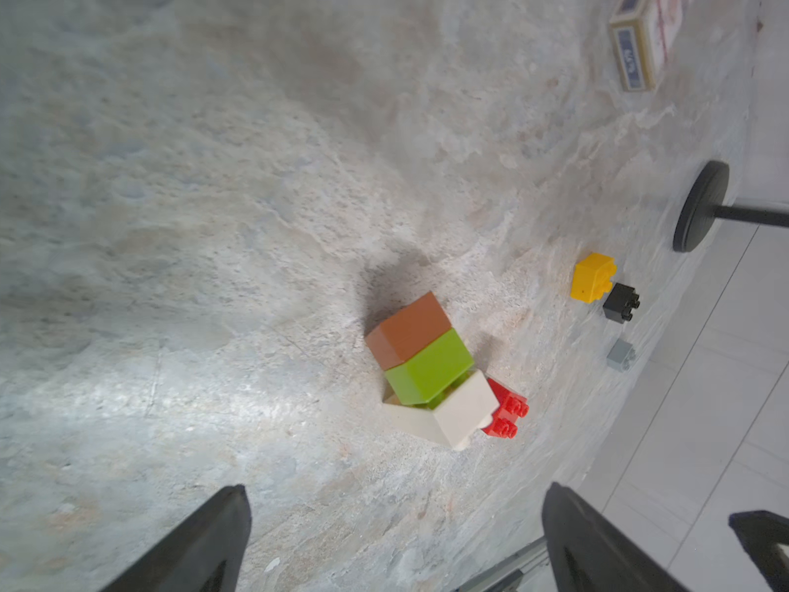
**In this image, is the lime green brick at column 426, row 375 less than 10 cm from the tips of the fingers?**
Yes

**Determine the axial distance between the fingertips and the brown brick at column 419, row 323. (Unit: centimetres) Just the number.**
6.6

